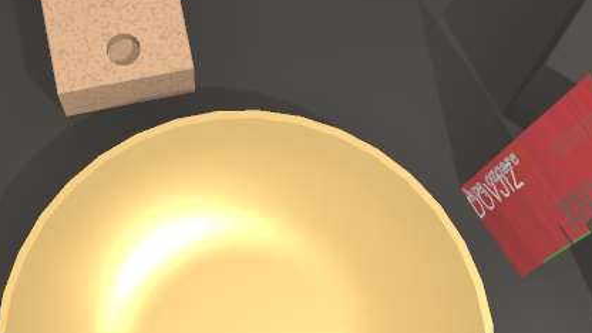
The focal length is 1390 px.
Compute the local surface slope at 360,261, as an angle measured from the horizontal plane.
29 deg
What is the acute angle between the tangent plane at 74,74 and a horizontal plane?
0 deg
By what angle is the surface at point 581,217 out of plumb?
13 deg
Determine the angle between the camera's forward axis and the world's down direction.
13 deg
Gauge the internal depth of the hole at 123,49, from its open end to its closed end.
0.7cm
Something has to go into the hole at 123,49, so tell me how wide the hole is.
1.3cm
